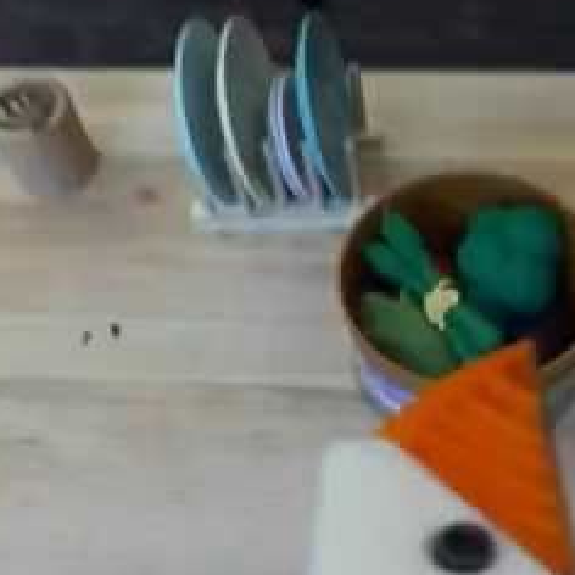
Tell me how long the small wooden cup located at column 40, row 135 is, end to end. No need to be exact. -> ~8 centimeters
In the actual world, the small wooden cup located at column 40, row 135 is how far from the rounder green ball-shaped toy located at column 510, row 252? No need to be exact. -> ~33 centimeters
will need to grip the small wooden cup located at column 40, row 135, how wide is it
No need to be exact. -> ~6 centimeters
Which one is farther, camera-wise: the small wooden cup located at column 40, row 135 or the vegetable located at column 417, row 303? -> the small wooden cup
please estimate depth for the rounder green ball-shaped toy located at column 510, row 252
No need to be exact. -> ~46 centimeters
